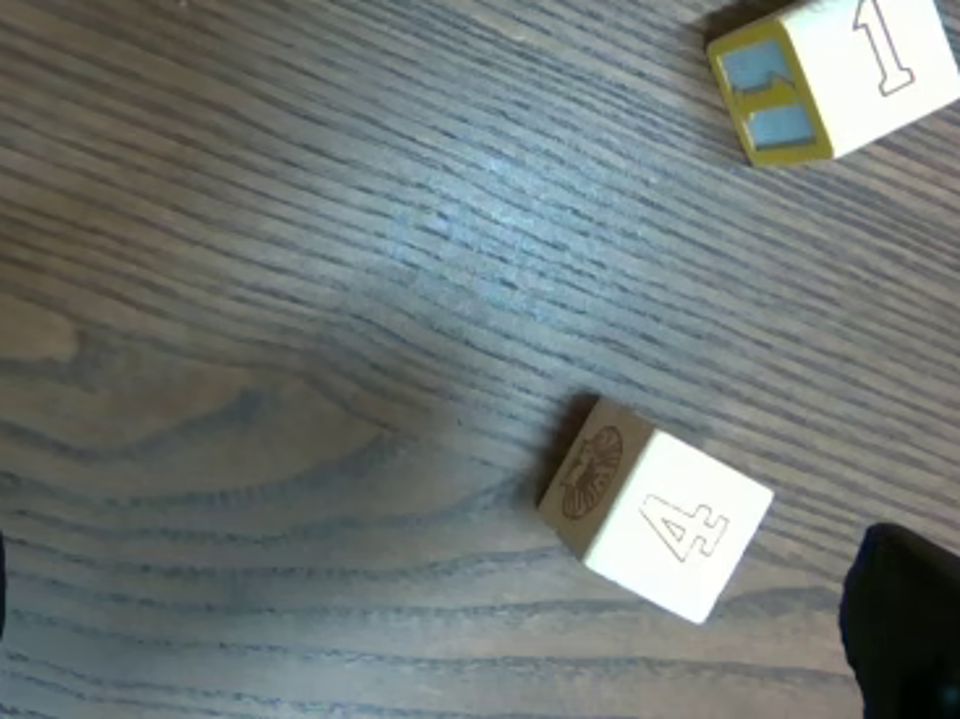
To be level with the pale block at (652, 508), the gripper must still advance 5.5 cm.
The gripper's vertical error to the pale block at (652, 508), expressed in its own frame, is 4.0 cm down.
